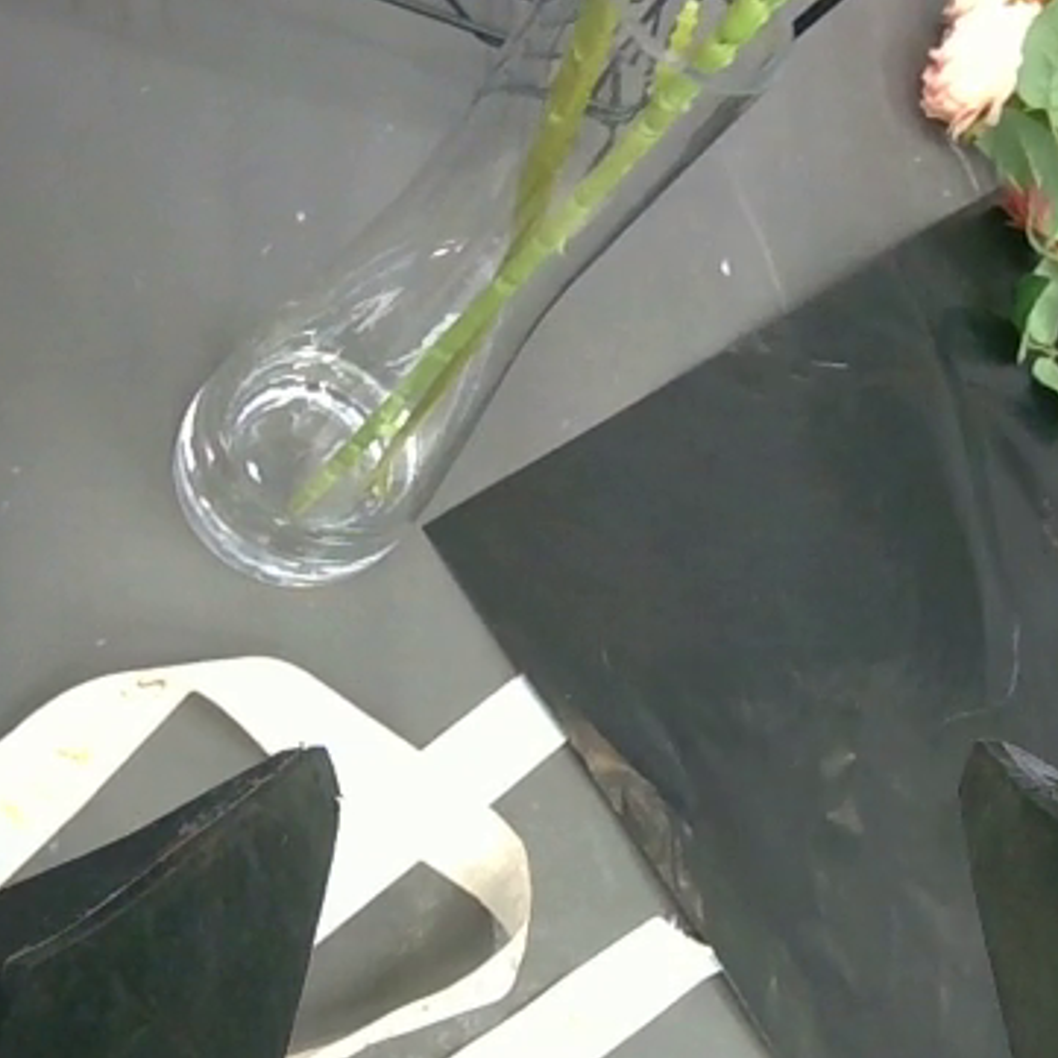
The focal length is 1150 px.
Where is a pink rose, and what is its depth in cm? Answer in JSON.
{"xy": [968, 80], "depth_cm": 52.0}
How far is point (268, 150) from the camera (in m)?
0.36
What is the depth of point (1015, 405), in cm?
52.4
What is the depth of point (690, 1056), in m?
0.36
